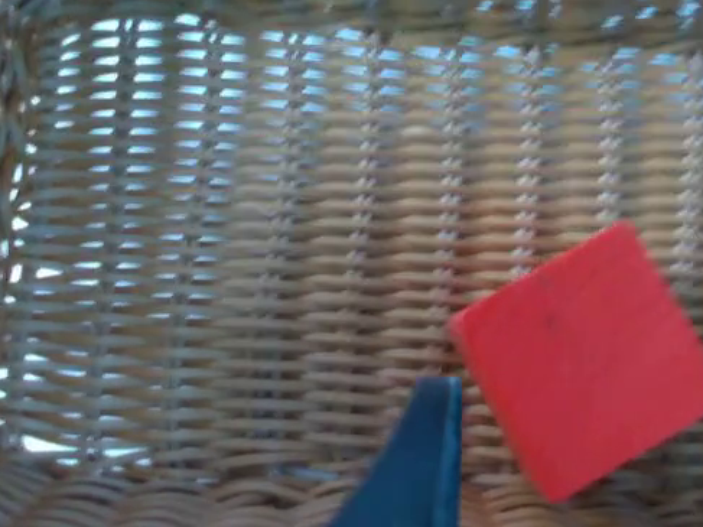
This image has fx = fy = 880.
<question>Can you estimate how wide the red cube at (585, 357) actually is? [meters] Just the number.</question>
<answer>0.05</answer>
<question>How far is the basket at (332, 80) from where the picture was taken? [meters] Just the number.</question>
<answer>0.27</answer>
